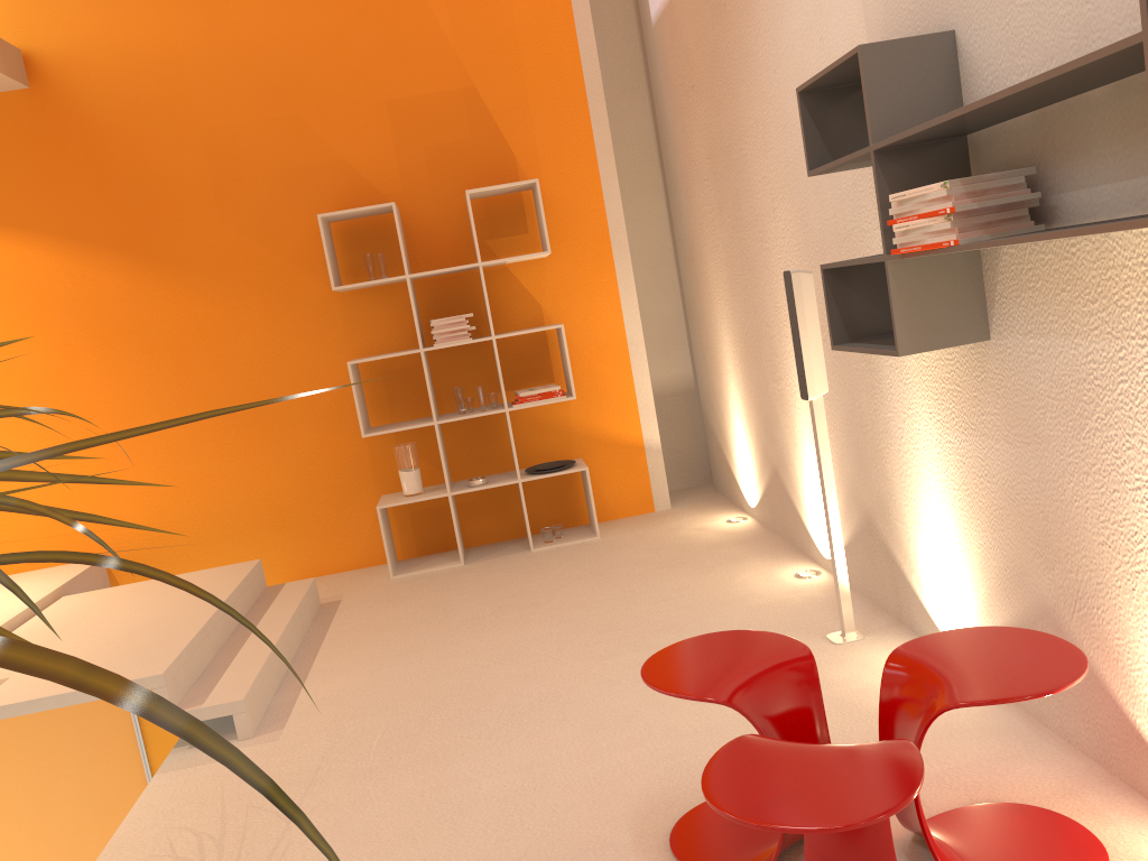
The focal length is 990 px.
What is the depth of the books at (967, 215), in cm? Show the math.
Edges: (895, 229), (1039, 203)
Actual size: about 34.2 cm
Size in the image = sqrt((1039 - 895)^2 + (229 - 203)^2) = 146 px
Depth = focal length * actual size / size in the image = 990 * 34.2 / 146 = 231.9 cm
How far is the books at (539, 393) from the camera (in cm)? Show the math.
Edges: (513, 401), (565, 392)
Actual size: about 29.5 cm
Size in the image = sqrt((565 - 513)^2 + (401 - 392)^2) = 53 px
Depth = focal length * actual size / size in the image = 990 * 29.5 / 53 = 551.0 cm
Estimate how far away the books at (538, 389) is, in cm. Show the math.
Edges: (513, 391), (561, 389)
Actual size: about 26.6 cm
Size in the image = sqrt((561 - 513)^2 + (391 - 389)^2) = 48 px
Depth = focal length * actual size / size in the image = 990 * 26.6 / 48 = 548.6 cm
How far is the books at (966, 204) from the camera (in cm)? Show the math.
Edges: (892, 217), (1038, 192)
Actual size: about 34.5 cm
Size in the image = sqrt((1038 - 892)^2 + (217 - 192)^2) = 148 px
Depth = focal length * actual size / size in the image = 990 * 34.5 / 148 = 230.8 cm
